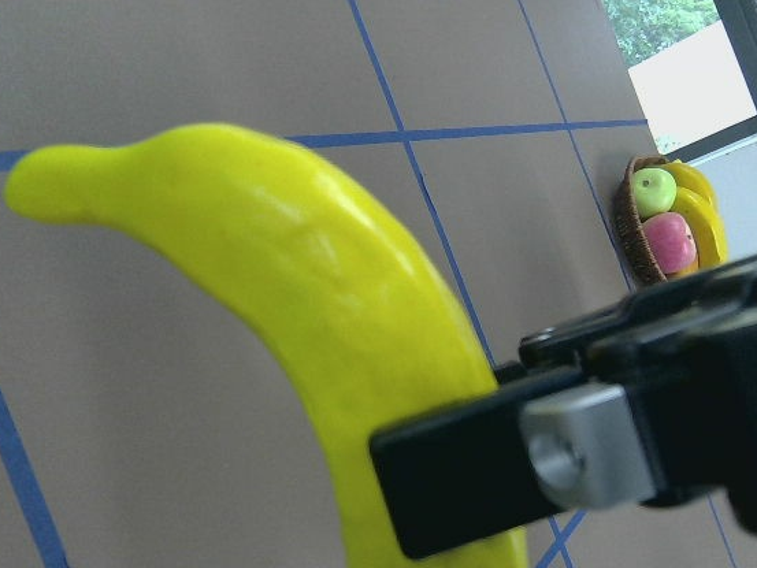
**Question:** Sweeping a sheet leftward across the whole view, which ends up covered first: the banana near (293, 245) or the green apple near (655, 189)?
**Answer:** The green apple.

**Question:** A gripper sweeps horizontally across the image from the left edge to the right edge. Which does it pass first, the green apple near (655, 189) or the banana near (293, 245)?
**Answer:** The banana.

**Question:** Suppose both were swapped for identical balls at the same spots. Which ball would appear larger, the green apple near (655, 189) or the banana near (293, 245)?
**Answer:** The banana.

